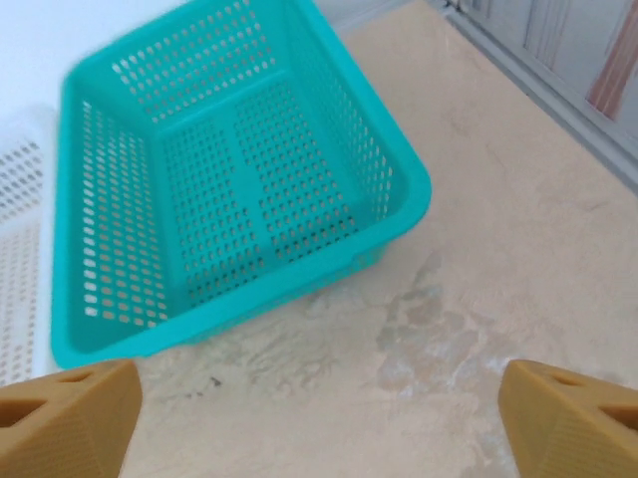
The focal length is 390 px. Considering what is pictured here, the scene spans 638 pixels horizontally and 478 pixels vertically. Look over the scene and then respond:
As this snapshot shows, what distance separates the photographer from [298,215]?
1.209ft

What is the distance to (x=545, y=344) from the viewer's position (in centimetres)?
26.9

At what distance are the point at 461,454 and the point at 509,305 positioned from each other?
10.8cm

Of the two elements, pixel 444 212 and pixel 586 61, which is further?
pixel 586 61

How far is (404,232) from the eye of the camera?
0.223 m

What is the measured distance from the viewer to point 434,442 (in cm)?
25.9

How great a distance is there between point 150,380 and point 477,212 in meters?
0.313

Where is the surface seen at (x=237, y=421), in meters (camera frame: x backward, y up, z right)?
(-0.300, -0.142, -0.061)

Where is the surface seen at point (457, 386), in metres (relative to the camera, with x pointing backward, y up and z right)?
(-0.271, -0.104, 0.097)

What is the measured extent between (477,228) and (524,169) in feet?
0.230

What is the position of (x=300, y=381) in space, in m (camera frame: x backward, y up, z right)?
(-0.301, -0.112, -0.012)

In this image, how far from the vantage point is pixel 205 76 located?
0.447m

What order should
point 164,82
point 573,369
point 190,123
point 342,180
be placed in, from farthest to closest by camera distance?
point 190,123 → point 164,82 → point 342,180 → point 573,369

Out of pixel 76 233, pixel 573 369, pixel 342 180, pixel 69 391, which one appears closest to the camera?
pixel 69 391

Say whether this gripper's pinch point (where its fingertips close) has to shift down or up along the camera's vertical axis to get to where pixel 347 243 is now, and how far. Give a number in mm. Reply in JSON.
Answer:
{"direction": "up", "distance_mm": 30}

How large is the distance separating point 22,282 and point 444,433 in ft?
1.458

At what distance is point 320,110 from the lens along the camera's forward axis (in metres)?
0.397

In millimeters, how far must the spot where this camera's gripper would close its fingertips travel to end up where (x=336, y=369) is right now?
216

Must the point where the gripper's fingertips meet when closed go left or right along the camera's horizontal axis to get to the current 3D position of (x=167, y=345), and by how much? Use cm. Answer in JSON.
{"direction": "left", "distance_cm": 8.8}

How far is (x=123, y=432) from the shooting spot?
89 millimetres

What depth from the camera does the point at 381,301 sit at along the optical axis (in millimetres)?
314

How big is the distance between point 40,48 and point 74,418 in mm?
547

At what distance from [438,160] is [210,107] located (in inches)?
10.92

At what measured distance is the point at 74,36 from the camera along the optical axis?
465 millimetres

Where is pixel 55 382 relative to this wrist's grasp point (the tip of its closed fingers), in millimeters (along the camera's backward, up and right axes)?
(15, 4, -53)

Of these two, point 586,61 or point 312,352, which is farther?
point 586,61

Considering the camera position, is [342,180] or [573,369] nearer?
[573,369]
